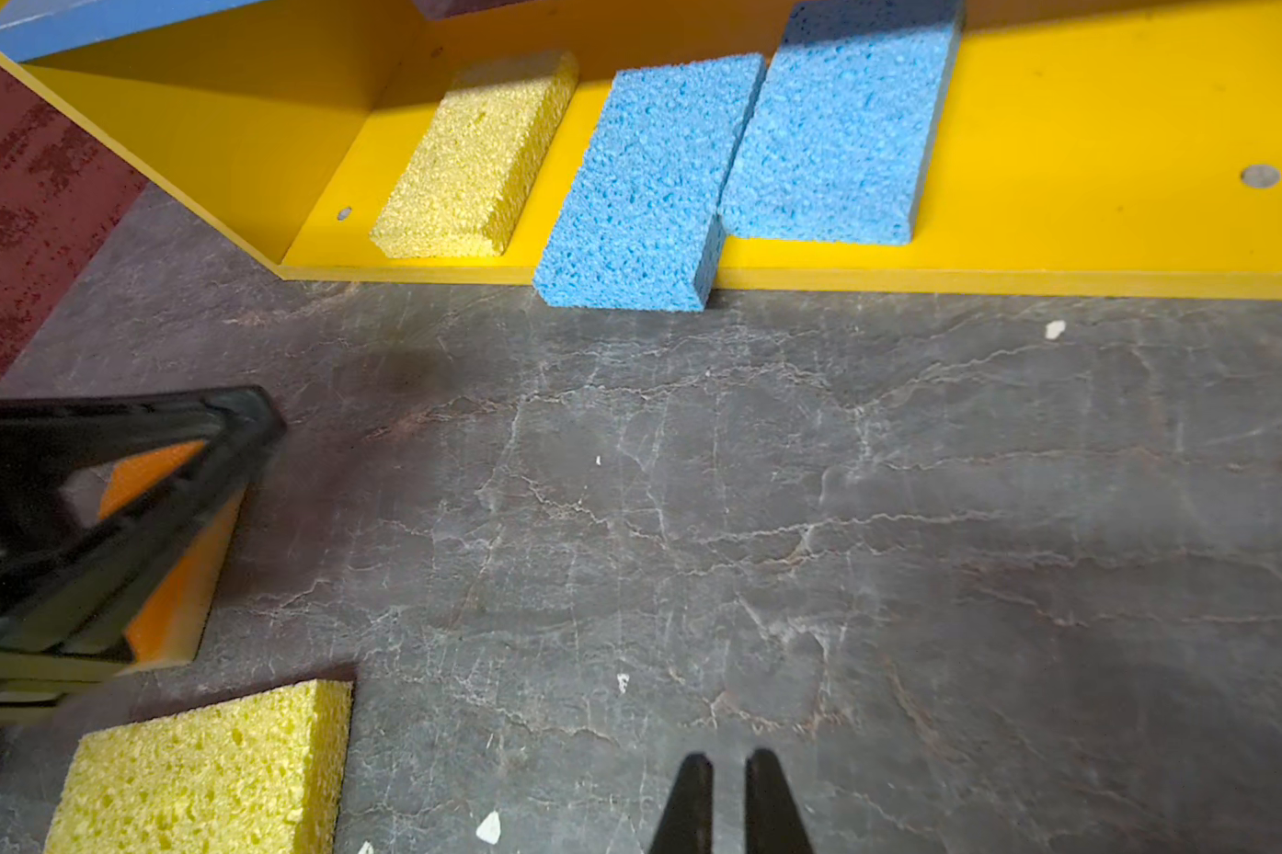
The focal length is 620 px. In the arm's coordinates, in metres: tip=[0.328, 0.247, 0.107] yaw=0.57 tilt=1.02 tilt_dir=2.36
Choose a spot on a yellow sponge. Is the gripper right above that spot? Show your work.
Yellow sponge: pixel (450, 213)
Where the gripper would land: (831, 805)
Offset right in the picture ≈ -0.157 m
Offset up in the picture ≈ 0.231 m
Picture right, in the arm's axes = (cos(yaw), sin(yaw)) = (cos(0.57), sin(0.57)) = (0.842, 0.540)
Picture up, in the arm's axes = (-sin(yaw), cos(yaw)) = (-0.540, 0.842)
Move = offset right × picture right + offset up × picture up = -0.157 × (0.842, 0.540) + 0.231 × (-0.540, 0.842) = (-0.257, 0.110) m
Goal = tip + move = (0.328, 0.247) + (-0.257, 0.110) = (0.071, 0.357) m
Distance to move = √((-0.257)² + 0.110²) = 0.280 m
Lined up (within 0.02 m)? 0.280 ≥ 0.02, so no
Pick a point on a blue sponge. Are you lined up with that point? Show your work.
Blue sponge: pixel (836, 144)
Where the gripper would land: (831, 805)
Offset right in the picture ≈ 0.025 m
Offset up in the picture ≈ 0.208 m
Picture right, in the arm's axes = (cos(yaw), sin(yaw)) = (cos(0.57), sin(0.57)) = (0.842, 0.540)
Picture up, in the arm's axes = (-sin(yaw), cos(yaw)) = (-0.540, 0.842)
Move = offset right × picture right + offset up × picture up = 0.025 × (0.842, 0.540) + 0.208 × (-0.540, 0.842) = (-0.091, 0.189) m
Goal = tip + move = (0.328, 0.247) + (-0.091, 0.189) = (0.237, 0.436) m
Distance to move = √((-0.091)² + 0.189²) = 0.210 m
Lined up (within 0.02 m)? 0.210 ≥ 0.02, so no
